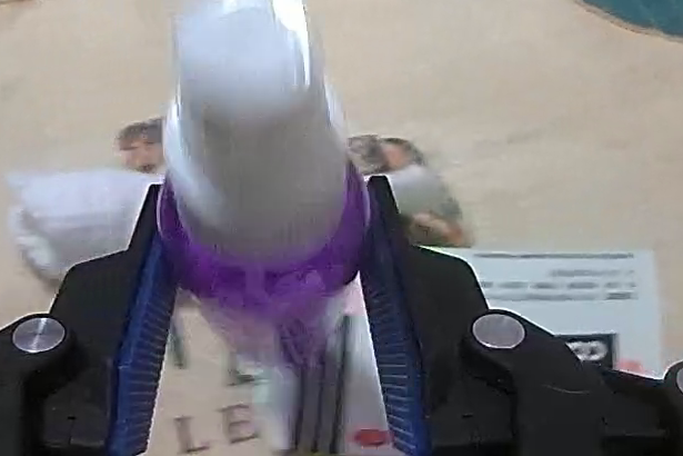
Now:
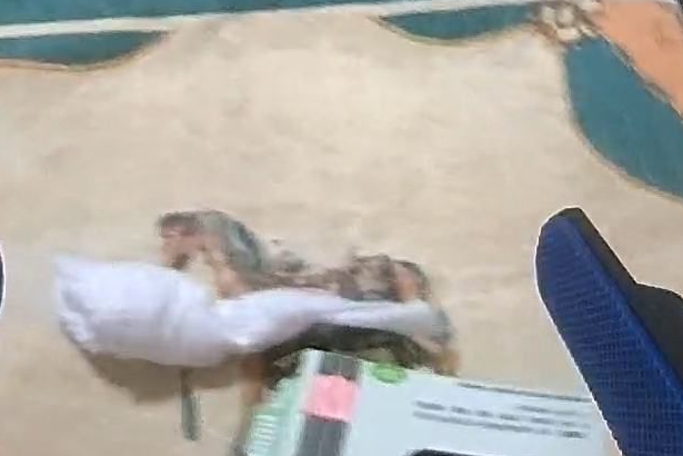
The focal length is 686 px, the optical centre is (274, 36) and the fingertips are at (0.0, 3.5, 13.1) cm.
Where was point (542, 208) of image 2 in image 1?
[537, 66]
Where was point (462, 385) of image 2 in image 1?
[483, 256]
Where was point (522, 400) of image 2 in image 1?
[555, 265]
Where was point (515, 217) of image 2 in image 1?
[509, 79]
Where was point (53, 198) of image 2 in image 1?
[8, 131]
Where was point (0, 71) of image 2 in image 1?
out of view
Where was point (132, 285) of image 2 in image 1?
[91, 190]
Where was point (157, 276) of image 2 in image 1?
[118, 179]
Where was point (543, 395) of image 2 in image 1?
[579, 255]
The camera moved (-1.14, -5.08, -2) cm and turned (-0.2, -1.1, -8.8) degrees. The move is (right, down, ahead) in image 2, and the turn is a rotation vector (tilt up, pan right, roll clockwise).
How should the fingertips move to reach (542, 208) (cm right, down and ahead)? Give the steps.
Same point in image 1: (537, 66)
Lens distortion: too large to triangulate
Depth by eye ≈ 29.3 cm
Right of the camera ≈ 12.4 cm
Down from the camera ≈ 8.0 cm
Offset = (right, down, depth) - fingertips = (12.4, 8.0, 29.3) - (0.0, 3.5, 13.1) = (12.4, 4.5, 16.2) cm
Between the fingers? no
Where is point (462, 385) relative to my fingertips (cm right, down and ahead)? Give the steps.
Same point in image 1: (483, 256)
Lens distortion: too large to triangulate
Depth by eye ≈ 22.6 cm
Right of the camera ≈ 7.0 cm
Down from the camera ≈ 13.1 cm
Offset = (right, down, depth) - fingertips = (7.0, 13.1, 22.6) - (0.0, 3.5, 13.1) = (7.0, 9.6, 9.5) cm
Between the fingers? no
